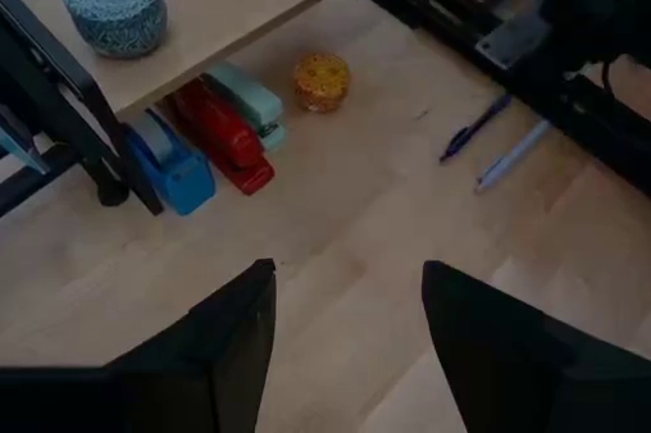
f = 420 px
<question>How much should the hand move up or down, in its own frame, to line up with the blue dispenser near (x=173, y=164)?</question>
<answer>Down by 1.5 inches.</answer>
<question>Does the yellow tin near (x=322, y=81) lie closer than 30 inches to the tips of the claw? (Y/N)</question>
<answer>Y.</answer>
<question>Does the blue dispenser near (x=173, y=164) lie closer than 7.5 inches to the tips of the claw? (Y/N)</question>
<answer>N.</answer>
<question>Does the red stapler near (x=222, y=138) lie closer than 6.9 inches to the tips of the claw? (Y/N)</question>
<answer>N.</answer>
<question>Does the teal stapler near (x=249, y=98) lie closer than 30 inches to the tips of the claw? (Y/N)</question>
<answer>Y.</answer>
